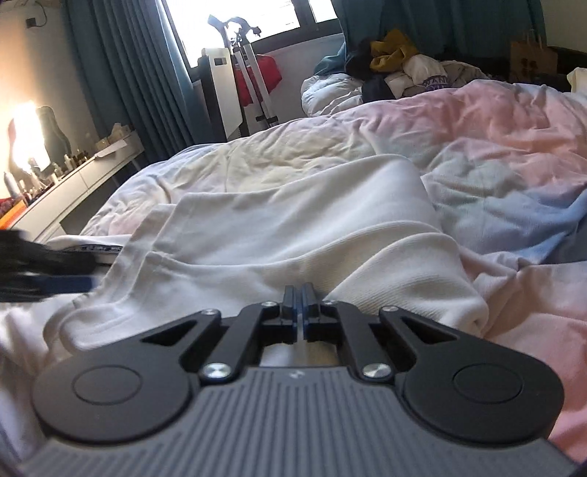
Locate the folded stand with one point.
(254,72)
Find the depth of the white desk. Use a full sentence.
The distance between the lens and the white desk is 1.04 m.
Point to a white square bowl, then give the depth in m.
This image doesn't seem to have a white square bowl in it.
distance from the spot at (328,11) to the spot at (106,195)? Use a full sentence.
The straight-line distance between the spot at (328,11) and the spot at (106,195) is 1.96 m.
